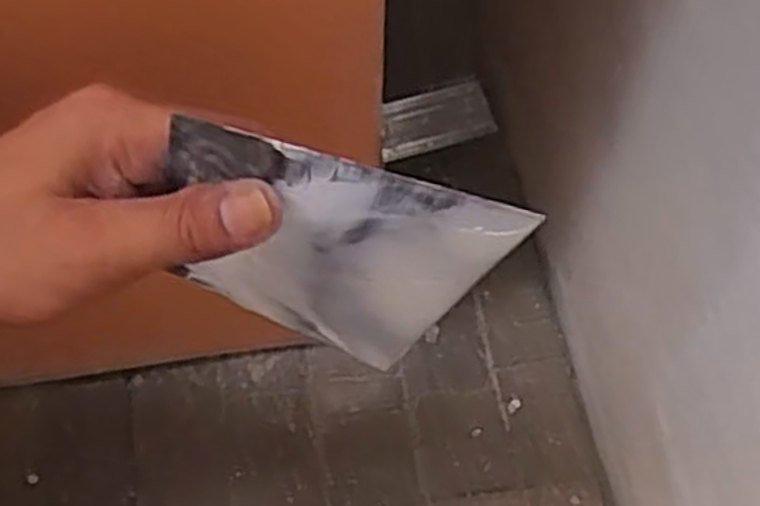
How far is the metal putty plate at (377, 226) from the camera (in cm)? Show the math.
Edge pixels: (170, 122), (541, 226)
Physical size ~ 12.5 cm
Apparent size = sqrt((541 - 170)**2 + (226 - 122)**2) = 385 px
Focal length ~ 900 px
Distance from the camera = focal length * physical size / apparent size = 900 * 12.5 / 385 = 29.2 cm
